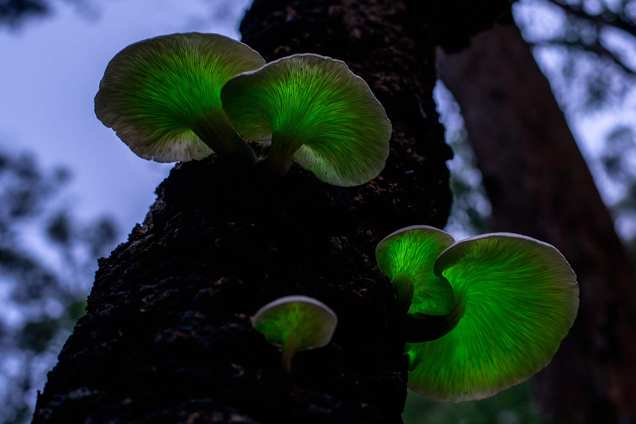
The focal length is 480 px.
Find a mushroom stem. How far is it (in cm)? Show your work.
Pixel: (223, 138)
Edges: (200, 119), (254, 163)
Apparent size = √((254 - 200)² + (163 - 119)²) = 70 px
True size ≈ 5.6 cm
Depth = focal length × true size / apparent size = 480 × 5.6 / 70 = 38.4 cm
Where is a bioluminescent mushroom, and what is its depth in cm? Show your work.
Pixel: (491, 315)
Edges: (422, 395), (548, 244)
Apparent size = √((548 - 422)² + (395 - 244)²) = 197 px
True size ≈ 18.2 cm
Depth = focal length × true size / apparent size = 480 × 18.2 / 197 = 44.3 cm
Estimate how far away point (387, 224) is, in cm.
45.6
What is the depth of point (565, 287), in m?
0.41
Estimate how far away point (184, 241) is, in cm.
36.6
